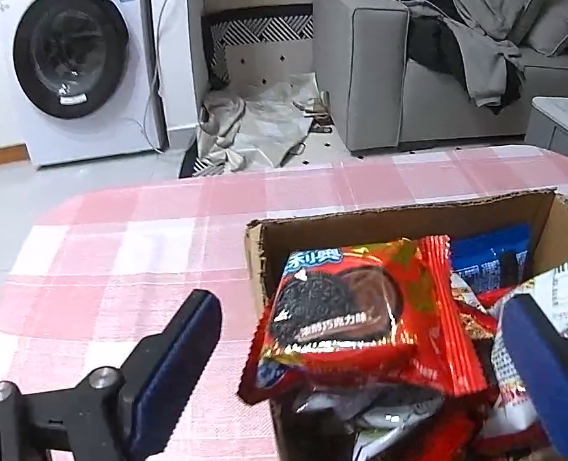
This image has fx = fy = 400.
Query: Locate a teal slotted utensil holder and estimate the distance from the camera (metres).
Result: I don't see the teal slotted utensil holder anywhere in the frame.
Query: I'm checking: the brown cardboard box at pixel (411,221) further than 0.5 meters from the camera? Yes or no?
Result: No.
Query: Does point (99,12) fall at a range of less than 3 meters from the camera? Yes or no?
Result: Yes.
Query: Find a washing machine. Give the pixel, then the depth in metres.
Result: (81,58), 1.77 meters
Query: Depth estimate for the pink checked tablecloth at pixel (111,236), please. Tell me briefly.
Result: Around 0.50 meters.
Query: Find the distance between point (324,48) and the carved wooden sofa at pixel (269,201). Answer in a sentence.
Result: I don't see the carved wooden sofa anywhere in the frame.
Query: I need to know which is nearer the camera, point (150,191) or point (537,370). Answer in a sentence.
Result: That's point (537,370).
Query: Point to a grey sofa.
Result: (438,107)
